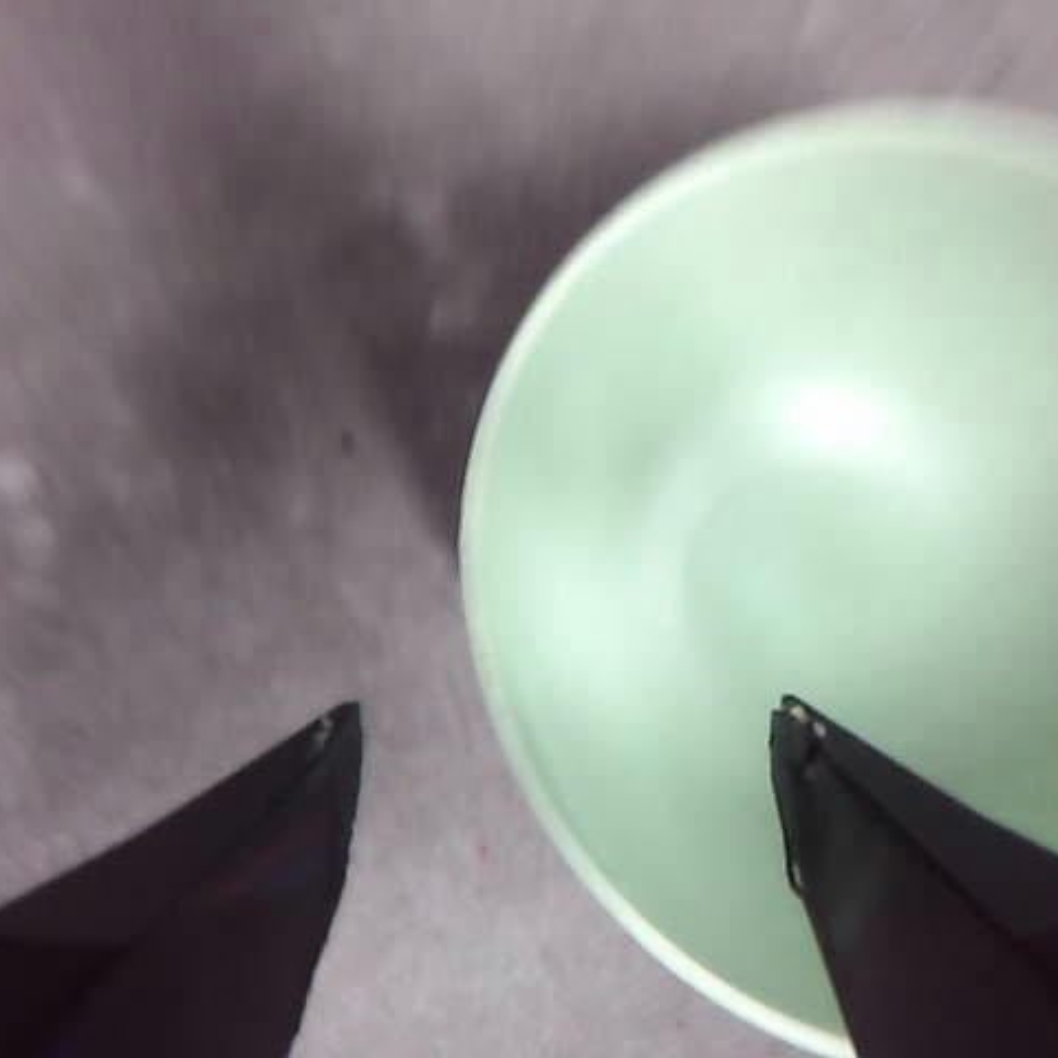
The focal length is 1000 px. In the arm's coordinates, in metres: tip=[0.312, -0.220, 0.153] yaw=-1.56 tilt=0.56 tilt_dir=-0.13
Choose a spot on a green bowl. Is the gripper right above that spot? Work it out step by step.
Green bowl: pixel (873, 424)
Where the gripper would land: (528, 729)
Gap right in the picture ≈ 0.086 m
Gap up in the picture ≈ 0.075 m
Picture right, in the arm's axes = (cos(yaw), sin(yaw)) = (cos(-1.56), sin(-1.56)) = (0.011, -1.000)
Picture up, in the arm's axes = (-sin(yaw), cos(yaw)) = (1.000, 0.011)
Move = gap right × picture right + gap up × picture up = 0.086 × (0.011, -1.000) + 0.075 × (1.000, 0.011) = (0.076, -0.085) m
Goal = tip + move = (0.312, -0.220) + (0.076, -0.085) = (0.388, -0.305) m
Distance to move = √(0.076² + (-0.085)²) = 0.114 m
Lined up (within 0.02 m)? 0.114 ≥ 0.02, so no
